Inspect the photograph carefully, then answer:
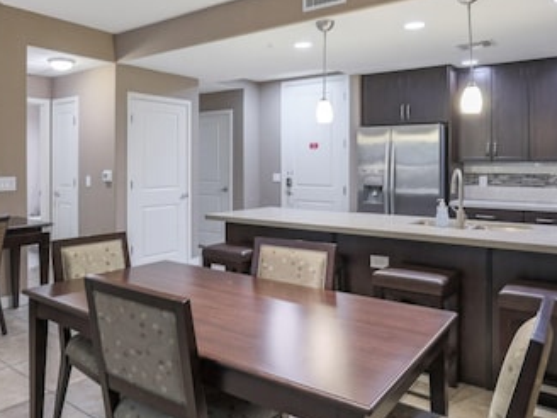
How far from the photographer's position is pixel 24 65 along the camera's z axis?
4.10 meters

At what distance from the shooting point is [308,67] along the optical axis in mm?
5645

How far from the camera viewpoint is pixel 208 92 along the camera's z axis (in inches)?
280

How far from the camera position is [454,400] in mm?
3056

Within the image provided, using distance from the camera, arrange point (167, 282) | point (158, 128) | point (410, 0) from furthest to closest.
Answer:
point (158, 128)
point (410, 0)
point (167, 282)

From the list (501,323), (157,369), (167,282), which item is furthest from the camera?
(501,323)

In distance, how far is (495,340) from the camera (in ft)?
10.6

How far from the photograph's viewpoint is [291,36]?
4.16m

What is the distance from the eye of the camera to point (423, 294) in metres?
3.04

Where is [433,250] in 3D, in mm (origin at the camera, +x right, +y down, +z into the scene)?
(956, 247, 3364)

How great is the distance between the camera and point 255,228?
4.05 m

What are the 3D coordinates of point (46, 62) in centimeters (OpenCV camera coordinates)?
(-250, -159, 478)

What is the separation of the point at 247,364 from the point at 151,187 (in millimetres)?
4335

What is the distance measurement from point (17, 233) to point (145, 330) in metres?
2.76

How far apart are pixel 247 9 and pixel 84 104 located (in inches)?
94.0

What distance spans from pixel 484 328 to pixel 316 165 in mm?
3530

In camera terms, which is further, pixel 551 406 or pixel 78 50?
pixel 78 50

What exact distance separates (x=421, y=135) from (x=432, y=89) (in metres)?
0.52

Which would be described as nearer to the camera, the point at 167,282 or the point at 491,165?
the point at 167,282

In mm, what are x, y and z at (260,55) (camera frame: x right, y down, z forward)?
(-197, -1567, 4846)

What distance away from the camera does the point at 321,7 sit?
3610 millimetres

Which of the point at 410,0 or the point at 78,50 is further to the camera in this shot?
the point at 78,50

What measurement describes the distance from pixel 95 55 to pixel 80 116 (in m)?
0.86
